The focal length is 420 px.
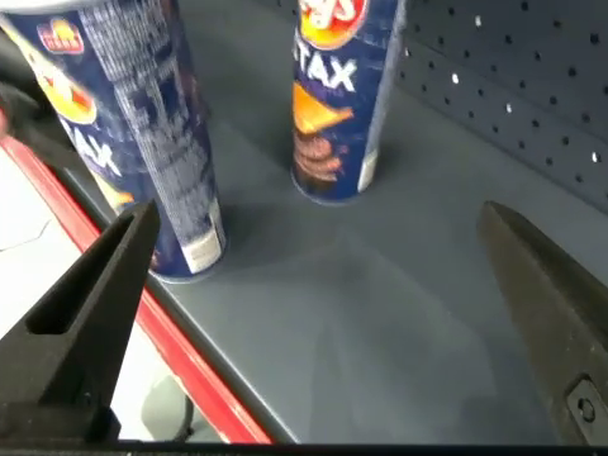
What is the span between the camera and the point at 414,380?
25.1 centimetres

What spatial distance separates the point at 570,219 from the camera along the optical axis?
12.70 inches

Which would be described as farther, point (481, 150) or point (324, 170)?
point (481, 150)

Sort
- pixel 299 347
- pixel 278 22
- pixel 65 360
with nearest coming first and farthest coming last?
pixel 65 360 < pixel 299 347 < pixel 278 22

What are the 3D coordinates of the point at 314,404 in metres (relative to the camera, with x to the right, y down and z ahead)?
(0.006, 0.102, 0.241)

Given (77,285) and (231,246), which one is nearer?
(77,285)

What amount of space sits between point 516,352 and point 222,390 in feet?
0.596

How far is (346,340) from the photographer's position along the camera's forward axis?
0.263 m

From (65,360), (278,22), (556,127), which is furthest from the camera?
(278,22)

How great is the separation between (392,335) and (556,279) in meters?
0.186

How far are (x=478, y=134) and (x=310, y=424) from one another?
0.276 m

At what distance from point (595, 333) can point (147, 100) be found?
0.156m

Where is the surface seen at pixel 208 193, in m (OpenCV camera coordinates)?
(-0.054, -0.020, 0.233)

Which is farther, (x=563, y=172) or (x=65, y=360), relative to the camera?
(x=563, y=172)

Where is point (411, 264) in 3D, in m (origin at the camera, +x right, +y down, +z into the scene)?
(0.075, 0.026, 0.295)

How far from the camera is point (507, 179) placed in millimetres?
342

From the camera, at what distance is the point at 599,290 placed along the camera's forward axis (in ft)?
0.285

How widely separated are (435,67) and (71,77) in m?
0.302

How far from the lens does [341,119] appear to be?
245mm

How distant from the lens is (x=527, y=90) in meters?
0.316

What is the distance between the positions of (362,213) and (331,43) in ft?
0.465

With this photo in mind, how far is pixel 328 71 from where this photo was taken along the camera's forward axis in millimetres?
218

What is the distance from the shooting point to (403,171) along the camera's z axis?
34.1 centimetres
